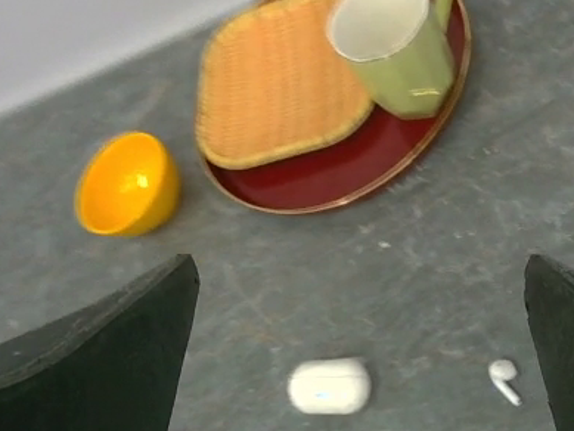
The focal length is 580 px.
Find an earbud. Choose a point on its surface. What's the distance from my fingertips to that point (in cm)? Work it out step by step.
Where the fingertips would meet: pixel (360, 271), depth ≈ 14.9 cm
Earbud: pixel (503, 369), depth ≈ 40.2 cm
Ahead = object depth − fingertip depth = 40.2 − 14.9 = 25.3 cm
Right of the fingertips ≈ 9.7 cm
Down from the fingertips ≈ 10.5 cm
Straight-line distance = √(ahead² + right² + down²) = √(25.3² + 9.7² + 10.5²) = 29.1 cm
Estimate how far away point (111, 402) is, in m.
0.100
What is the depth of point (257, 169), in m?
0.569
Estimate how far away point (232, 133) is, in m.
0.581
